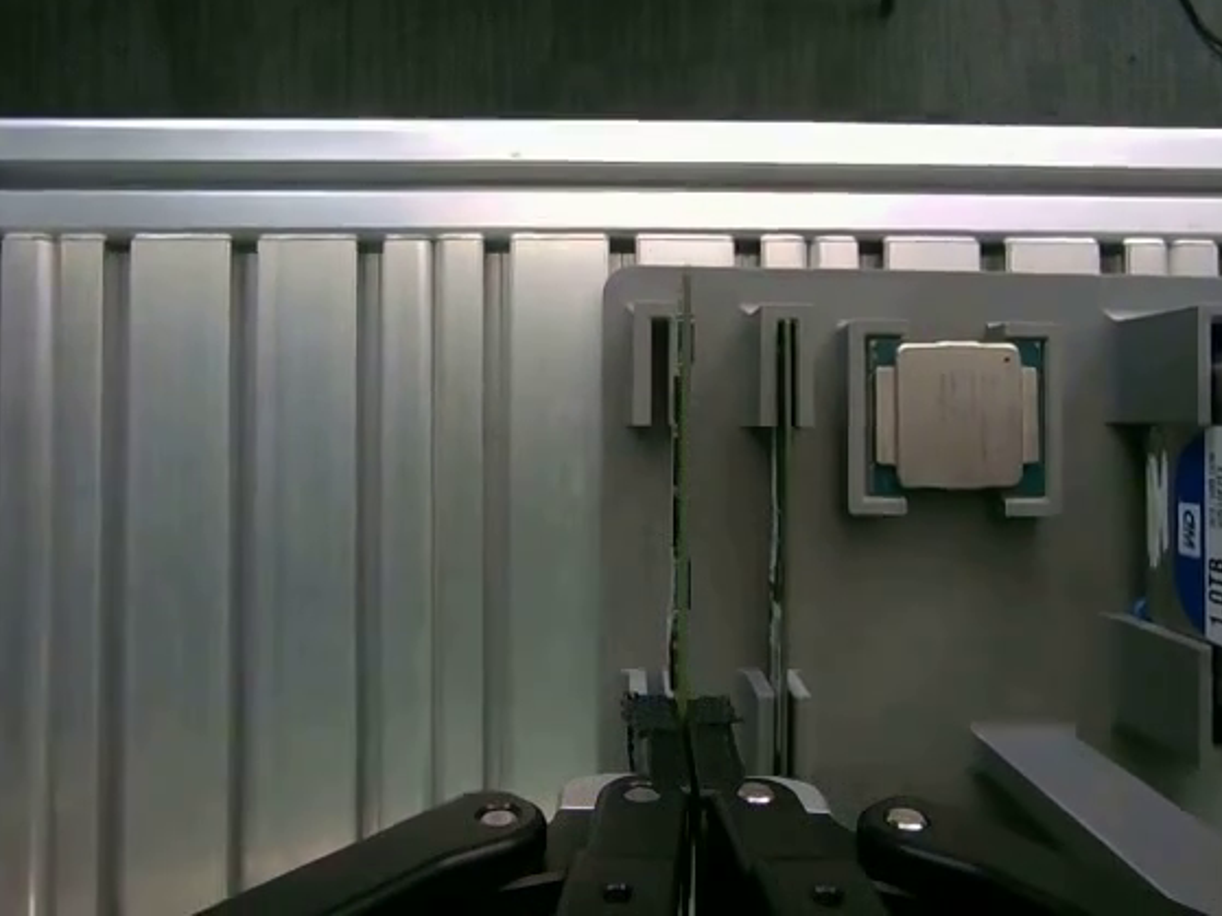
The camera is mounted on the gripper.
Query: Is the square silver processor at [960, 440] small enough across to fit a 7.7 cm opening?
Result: yes
